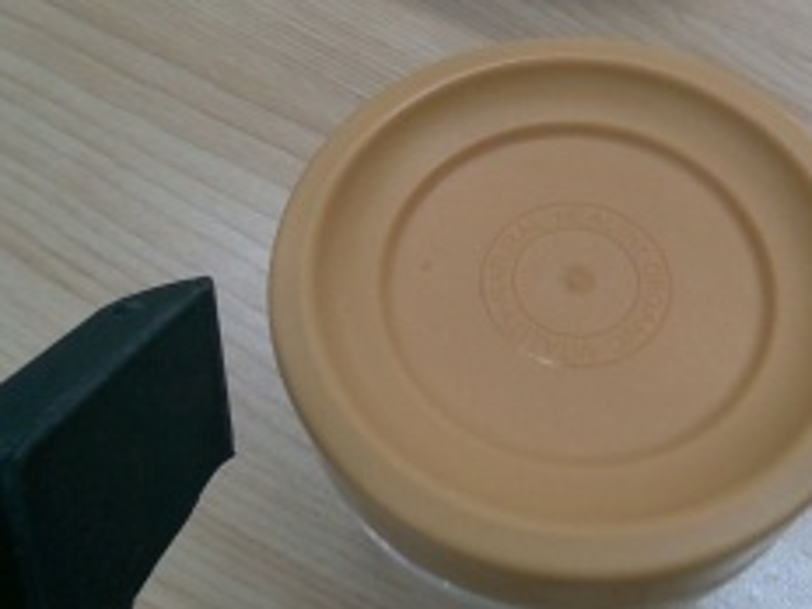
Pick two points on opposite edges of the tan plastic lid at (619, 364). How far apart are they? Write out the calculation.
Actual span ≈ 7.7 cm
Endpoints: (374, 98), (773, 530)
Span in pixels = √((773 - 374)² + (530 - 98)²) = 588 px
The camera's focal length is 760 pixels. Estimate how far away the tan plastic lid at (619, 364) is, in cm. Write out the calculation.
Depth = focal length · actual span / span in pixels = 760 · 7.7 / 588 = 10.0 cm
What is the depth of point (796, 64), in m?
0.24
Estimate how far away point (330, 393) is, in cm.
8.8
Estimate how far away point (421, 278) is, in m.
0.10
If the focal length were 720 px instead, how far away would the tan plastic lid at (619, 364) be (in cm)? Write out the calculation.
Depth = focal length · actual span / span in pixels = 720 · 7.7 / 588 = 9.4 cm
